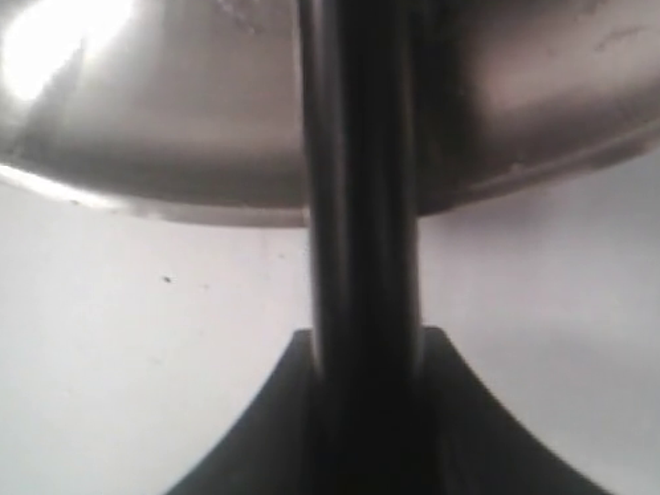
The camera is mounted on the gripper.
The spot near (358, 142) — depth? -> ~0.093 metres
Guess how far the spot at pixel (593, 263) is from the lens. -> ~0.139 metres
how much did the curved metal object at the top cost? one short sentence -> Can't tell its price from the photo.
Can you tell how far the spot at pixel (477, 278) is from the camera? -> ~0.146 metres
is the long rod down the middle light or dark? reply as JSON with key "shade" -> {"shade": "dark"}
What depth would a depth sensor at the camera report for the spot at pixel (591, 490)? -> ~0.071 metres
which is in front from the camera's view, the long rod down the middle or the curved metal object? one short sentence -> The long rod is in front of the curved metal object.
